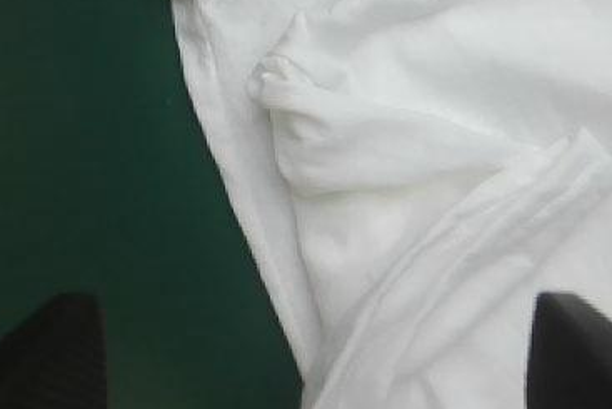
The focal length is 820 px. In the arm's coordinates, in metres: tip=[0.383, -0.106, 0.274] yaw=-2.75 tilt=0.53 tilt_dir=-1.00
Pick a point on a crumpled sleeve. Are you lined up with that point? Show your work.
Crumpled sleeve: at (454, 242)
Spot straight below the gripper: (372, 296)
Offset right in the image ~ 0.030 m
Offset up in the image ~ 0.018 m
Image right, in the arm's axes = (cos(yaw), sin(yaw)) = (cos(-2.75), sin(-2.75)) = (-0.924, -0.382)
Image up, in the arm's axes = (-sin(yaw), cos(yaw)) = (0.382, -0.924)
Move = offset right * image right + offset up * image up = 0.030 * (-0.924, -0.382) + 0.018 * (0.382, -0.924) = (-0.021, -0.028) m
Target = tip + move = (0.383, -0.106) + (-0.021, -0.028) = (0.362, -0.134) m
Length of the move = sqrt((-0.021)**2 + (-0.028)**2) = 0.035 m
Lined up (within 0.02 m)? 0.035 >= 0.02, so no
